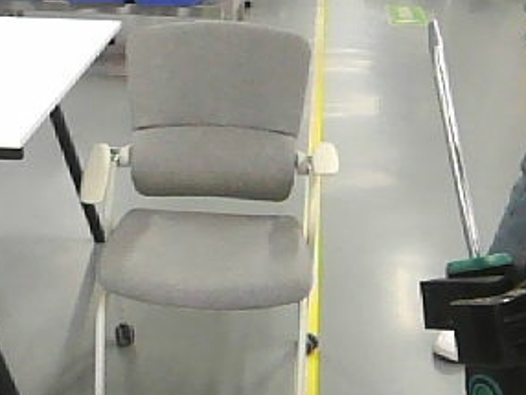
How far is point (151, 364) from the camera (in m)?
2.436
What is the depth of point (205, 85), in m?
2.212
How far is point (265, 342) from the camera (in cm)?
262.5
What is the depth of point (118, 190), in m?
2.136
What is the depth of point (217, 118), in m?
2.242
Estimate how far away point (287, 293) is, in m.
1.874
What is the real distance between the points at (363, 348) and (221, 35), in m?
0.900
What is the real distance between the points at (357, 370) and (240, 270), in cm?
57.9
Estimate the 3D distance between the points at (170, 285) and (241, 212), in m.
0.397
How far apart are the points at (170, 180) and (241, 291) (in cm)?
47.3
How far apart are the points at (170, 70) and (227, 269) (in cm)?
55.9
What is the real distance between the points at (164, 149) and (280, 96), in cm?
30.9
